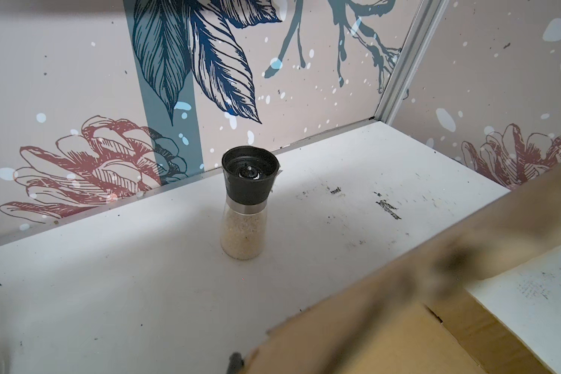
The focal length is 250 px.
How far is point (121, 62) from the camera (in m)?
0.335
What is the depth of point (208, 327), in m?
0.281
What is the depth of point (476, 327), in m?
0.261
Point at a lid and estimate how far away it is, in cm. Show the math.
Position in the image: (250, 166)
Opposite edges: (250, 146), (250, 204)
Span in the image = 204 - 146 = 58 px
True span ≈ 6.6 cm
Distance = focal length · true span / span in the image = 250 · 6.6 / 58 = 28.4 cm
